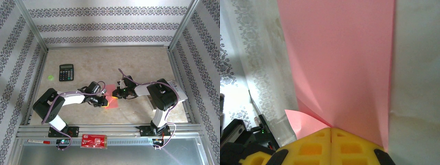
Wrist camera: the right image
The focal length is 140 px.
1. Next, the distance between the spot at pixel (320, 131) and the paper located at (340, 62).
I get 4.4 centimetres.
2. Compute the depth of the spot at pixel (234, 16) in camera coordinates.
Roughly 49.4 centimetres.
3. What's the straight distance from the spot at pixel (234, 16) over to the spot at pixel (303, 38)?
approx 56.6 centimetres
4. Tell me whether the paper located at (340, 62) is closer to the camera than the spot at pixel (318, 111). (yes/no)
Yes.
